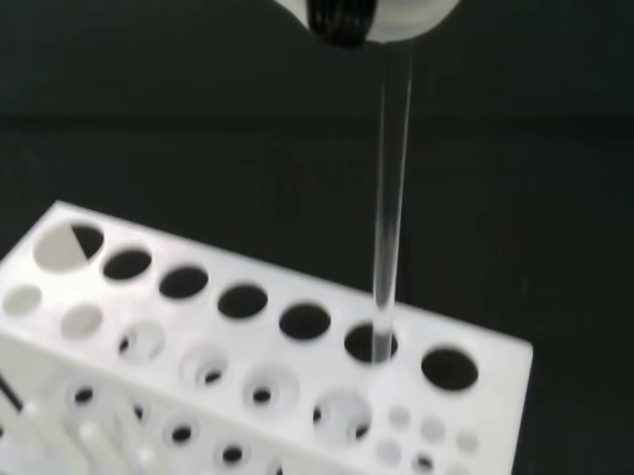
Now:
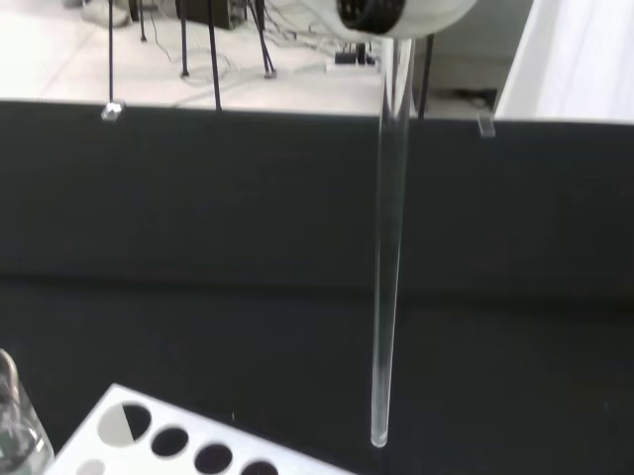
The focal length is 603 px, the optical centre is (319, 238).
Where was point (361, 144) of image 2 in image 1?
out of view
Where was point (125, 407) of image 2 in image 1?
[74, 228]
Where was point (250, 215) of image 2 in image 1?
[241, 44]
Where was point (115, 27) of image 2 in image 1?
out of view
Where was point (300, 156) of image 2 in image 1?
out of view
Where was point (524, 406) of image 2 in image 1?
[580, 239]
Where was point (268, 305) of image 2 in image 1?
[265, 140]
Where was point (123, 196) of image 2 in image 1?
[90, 29]
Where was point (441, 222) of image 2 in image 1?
[474, 44]
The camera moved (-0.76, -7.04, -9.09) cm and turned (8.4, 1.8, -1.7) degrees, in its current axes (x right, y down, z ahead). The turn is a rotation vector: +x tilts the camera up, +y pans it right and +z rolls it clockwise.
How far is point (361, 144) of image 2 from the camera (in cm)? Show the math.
Match in image 1: out of view, so can't triangulate
Depth ≈ 77.1 cm
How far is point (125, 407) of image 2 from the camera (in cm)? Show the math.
Match in image 1: (74, 228)
Lens distortion: small
Without the rotation = (74, 228) rotated by (-8.4, -1.8, 1.7) degrees = (49, 310)
Shift in y = 310 - 407 = -97 px
Pixels from centre = 310 - 238 = 72 px
Depth = (focal length × move down - pixels from centre × move ahead) / shift = (603 × (-7.04) - 72 × (-9.09)) / (-97) = (-4245.12 - (-654.48)) / (-97) = -3590.64 / (-97) = 37.0 cm
